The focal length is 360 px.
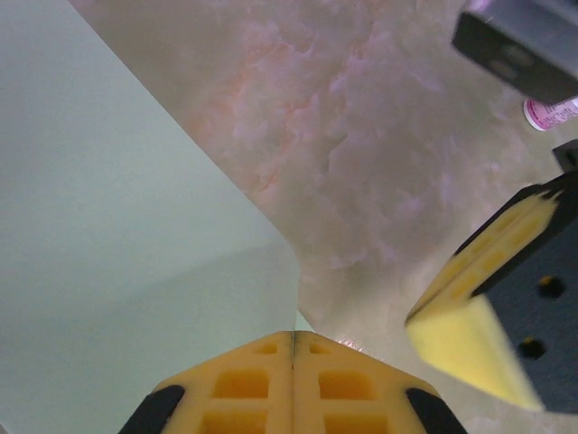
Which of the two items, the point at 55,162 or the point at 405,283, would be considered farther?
the point at 405,283

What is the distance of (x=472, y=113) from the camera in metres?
0.243

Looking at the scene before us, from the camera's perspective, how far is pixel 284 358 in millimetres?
75

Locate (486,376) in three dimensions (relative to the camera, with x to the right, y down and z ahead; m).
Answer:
(0.057, 0.046, 0.102)

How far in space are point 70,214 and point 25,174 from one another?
2.2cm

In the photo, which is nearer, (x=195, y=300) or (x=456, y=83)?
(x=195, y=300)

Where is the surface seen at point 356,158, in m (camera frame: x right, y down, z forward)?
(0.037, -0.031, 0.193)

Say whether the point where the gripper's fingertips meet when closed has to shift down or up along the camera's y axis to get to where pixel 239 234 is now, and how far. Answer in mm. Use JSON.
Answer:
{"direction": "up", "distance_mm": 22}

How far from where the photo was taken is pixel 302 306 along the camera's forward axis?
0.522ft

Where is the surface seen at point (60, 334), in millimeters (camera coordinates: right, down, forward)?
(-79, 41, 122)

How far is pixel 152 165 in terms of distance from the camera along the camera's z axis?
0.149 meters

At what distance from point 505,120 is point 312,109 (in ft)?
0.524

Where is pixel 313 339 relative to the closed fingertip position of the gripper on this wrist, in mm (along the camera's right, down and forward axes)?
(5, -1, -11)

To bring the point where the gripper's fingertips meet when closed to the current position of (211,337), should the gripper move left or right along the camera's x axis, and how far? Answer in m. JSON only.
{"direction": "left", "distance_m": 0.032}

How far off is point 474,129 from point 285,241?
6.48 inches

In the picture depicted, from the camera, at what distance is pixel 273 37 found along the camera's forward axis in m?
0.192

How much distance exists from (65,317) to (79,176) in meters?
0.053

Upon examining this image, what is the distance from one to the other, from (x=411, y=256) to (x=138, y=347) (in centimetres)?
13.8

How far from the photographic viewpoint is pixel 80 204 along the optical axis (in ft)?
0.443

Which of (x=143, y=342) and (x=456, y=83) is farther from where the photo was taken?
(x=456, y=83)

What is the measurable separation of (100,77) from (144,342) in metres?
0.111

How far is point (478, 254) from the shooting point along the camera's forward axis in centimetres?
12.2

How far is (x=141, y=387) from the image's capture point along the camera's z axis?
127 millimetres

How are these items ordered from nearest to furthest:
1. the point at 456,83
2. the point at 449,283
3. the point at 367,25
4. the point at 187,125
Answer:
the point at 449,283 < the point at 187,125 < the point at 367,25 < the point at 456,83

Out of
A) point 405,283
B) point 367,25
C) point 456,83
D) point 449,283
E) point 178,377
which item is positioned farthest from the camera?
point 456,83

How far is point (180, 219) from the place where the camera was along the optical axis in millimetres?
148

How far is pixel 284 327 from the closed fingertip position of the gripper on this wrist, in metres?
0.061
